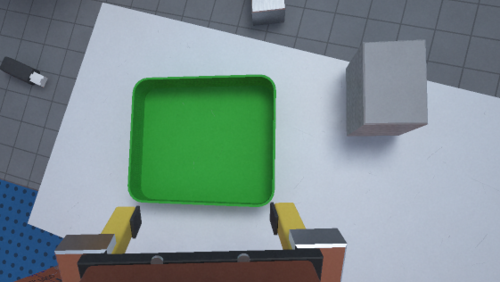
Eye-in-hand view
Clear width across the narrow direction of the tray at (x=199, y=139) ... 122 millimeters
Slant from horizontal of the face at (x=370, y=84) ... 0 deg
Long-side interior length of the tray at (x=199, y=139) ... 140 millimeters
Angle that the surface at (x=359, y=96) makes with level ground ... 89 deg
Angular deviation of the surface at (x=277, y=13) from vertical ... 2 deg
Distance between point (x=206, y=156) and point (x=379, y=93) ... 170 millimeters
